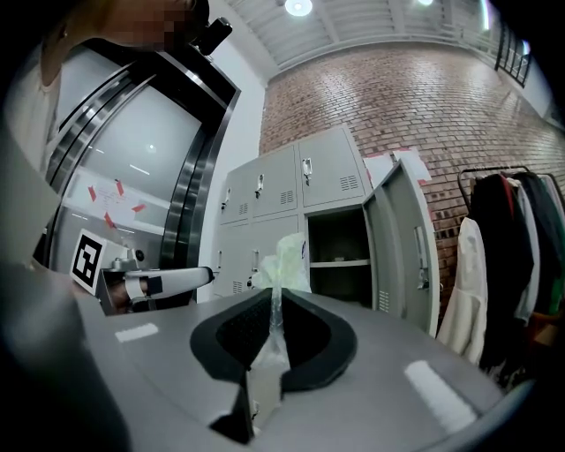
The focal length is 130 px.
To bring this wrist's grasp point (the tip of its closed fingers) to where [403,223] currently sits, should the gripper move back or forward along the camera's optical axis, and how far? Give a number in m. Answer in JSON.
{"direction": "forward", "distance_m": 0.150}

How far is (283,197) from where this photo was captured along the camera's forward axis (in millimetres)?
651

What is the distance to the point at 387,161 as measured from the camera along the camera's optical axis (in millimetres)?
797

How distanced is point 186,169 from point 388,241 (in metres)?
1.305

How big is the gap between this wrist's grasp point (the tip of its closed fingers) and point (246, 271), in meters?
0.594

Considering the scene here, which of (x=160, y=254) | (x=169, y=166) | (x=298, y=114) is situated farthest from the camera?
(x=298, y=114)

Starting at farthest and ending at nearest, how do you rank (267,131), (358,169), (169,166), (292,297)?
(267,131) → (169,166) → (358,169) → (292,297)

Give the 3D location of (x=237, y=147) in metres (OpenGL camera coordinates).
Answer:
(-0.442, 0.751, -1.173)

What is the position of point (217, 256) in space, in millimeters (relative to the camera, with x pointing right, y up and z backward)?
(-406, -204, -781)

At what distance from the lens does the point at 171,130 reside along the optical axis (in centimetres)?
79.8

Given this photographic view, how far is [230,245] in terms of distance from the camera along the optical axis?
745 mm

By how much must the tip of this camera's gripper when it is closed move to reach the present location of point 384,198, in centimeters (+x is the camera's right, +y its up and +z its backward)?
(29.5, 12.6, -21.2)

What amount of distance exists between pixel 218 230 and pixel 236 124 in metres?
1.172

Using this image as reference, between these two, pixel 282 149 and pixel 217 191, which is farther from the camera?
pixel 217 191

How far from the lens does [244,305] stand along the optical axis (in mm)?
72

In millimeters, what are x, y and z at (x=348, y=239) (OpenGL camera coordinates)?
(405, -95, -764)

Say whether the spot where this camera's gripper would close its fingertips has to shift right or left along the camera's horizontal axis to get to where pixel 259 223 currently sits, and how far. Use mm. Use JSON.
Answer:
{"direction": "left", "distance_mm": 107}

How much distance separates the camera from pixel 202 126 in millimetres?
1029

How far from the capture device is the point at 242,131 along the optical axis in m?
1.278

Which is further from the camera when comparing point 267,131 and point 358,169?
point 267,131

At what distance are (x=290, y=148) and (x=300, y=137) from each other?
2.405 feet

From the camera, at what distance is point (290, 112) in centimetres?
146.6

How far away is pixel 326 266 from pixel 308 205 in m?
0.270

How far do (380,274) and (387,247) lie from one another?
0.105m

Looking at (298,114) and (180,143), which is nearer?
(180,143)

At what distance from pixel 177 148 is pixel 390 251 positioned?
1.458 meters

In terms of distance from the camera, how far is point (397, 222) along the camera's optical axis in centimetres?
28.1
